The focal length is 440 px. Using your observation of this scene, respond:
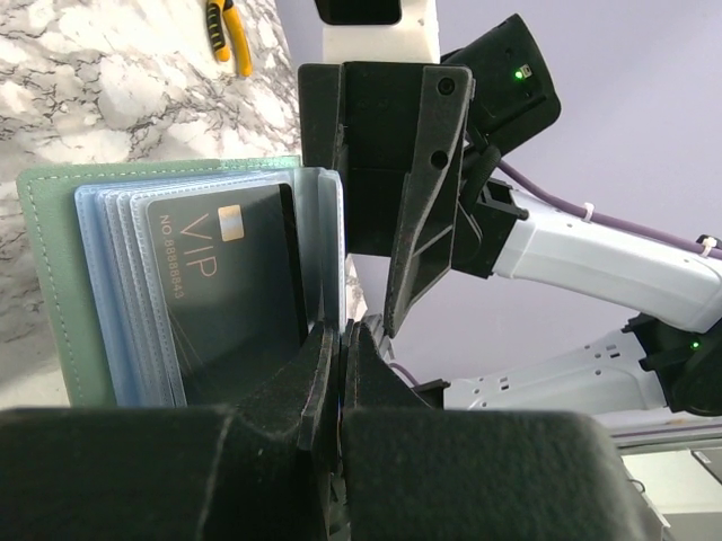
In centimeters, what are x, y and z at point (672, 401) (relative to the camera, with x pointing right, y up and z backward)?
(26.2, -10.7, -37.2)

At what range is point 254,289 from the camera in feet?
0.492

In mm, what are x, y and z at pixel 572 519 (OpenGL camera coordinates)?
(14, -16, -29)

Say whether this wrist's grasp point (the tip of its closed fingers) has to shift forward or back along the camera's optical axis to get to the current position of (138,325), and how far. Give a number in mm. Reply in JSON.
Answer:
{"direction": "back", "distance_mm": 21}

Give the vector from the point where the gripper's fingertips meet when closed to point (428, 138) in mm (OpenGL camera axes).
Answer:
(35, 80, -46)

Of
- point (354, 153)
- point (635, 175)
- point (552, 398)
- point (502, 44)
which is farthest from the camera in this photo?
point (635, 175)

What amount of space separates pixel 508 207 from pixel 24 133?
0.966 ft

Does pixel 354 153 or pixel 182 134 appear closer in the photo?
pixel 354 153

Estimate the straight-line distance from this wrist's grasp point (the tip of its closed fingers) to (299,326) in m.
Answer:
0.020

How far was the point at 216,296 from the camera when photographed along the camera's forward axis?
0.465ft

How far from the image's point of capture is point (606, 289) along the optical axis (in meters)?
0.338

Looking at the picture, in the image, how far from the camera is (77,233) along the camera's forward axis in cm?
12.0

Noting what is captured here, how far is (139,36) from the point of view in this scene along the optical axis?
340mm

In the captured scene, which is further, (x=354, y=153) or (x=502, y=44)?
(x=502, y=44)

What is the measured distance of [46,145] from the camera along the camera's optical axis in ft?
0.806

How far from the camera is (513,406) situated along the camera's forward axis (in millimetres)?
435

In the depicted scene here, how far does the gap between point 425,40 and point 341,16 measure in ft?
0.132

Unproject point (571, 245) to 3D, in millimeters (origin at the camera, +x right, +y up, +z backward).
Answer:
(150, 23, -320)

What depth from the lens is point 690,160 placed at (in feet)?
2.009

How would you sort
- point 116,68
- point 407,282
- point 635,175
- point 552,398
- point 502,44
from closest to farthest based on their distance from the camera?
point 407,282 < point 502,44 < point 116,68 < point 552,398 < point 635,175

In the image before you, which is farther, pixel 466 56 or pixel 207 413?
pixel 466 56

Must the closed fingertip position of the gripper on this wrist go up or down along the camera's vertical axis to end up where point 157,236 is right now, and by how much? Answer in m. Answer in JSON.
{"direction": "up", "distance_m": 0.030}

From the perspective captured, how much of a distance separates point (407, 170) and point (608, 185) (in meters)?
0.547

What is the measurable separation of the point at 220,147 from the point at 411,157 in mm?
266

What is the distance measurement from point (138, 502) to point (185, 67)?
43.9 centimetres

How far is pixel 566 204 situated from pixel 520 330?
44.7 cm

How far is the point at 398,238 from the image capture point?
0.187 m
